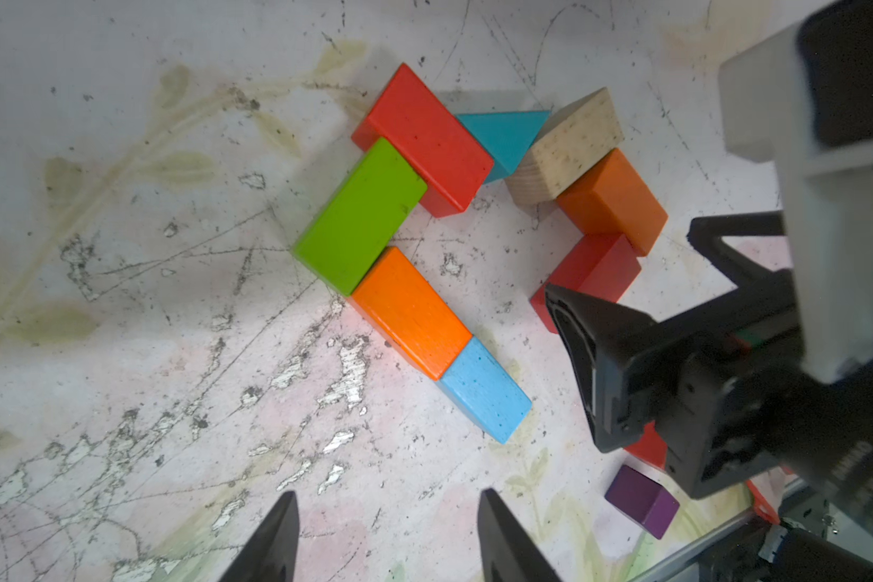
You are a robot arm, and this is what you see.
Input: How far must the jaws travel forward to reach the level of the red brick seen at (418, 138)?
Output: 11.0 cm.
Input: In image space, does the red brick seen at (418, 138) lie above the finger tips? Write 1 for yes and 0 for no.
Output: 1.
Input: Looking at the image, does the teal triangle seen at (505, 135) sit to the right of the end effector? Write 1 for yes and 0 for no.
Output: 1
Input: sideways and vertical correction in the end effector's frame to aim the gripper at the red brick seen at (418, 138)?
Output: 1.3 cm right / 8.0 cm up.
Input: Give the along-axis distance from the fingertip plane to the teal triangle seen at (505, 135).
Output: 12.7 cm.
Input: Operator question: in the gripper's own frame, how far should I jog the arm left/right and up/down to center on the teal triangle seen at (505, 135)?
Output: 5.6 cm right / 8.1 cm up.
